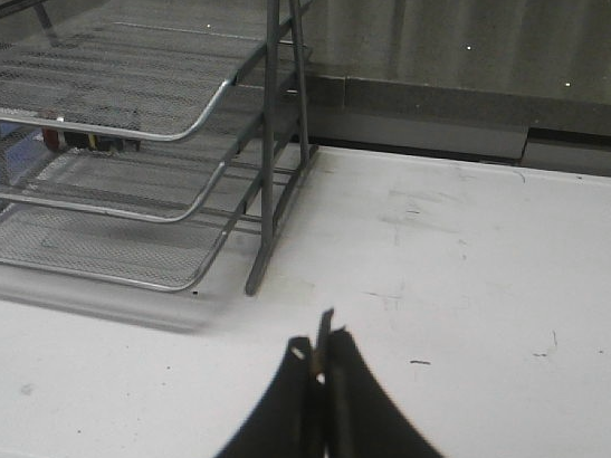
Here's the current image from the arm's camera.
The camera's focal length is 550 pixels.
distance camera to the spot at (126, 428) (cm)	37.4
more distant of the spot at (278, 255) / the spot at (144, 420)	spot at (278, 255)
the spot at (12, 68) distance from viewpoint (cm)	48.3
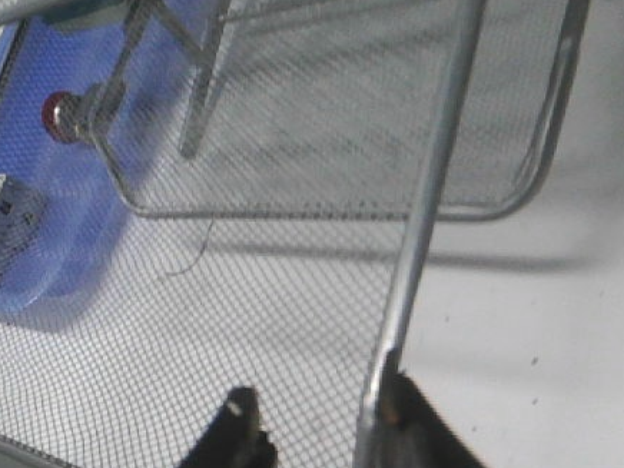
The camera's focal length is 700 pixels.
distance camera to the spot at (471, 9) (cm)	18.7
more distant of the spot at (328, 371) / the spot at (362, 441)	spot at (328, 371)
the spot at (241, 295) distance from viewpoint (cm)	36.3
